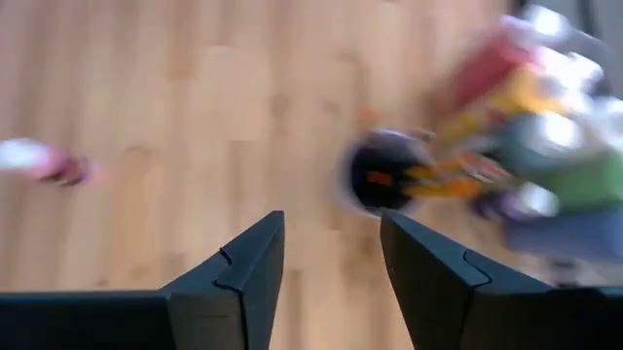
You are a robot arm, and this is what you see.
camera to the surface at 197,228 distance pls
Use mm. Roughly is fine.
369 mm
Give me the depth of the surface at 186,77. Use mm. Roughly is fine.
401 mm
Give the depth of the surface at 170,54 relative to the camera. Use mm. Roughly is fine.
404 mm
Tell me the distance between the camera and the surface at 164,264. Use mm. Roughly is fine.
358 mm
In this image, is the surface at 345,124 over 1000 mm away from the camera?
no
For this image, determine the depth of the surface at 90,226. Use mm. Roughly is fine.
357 mm
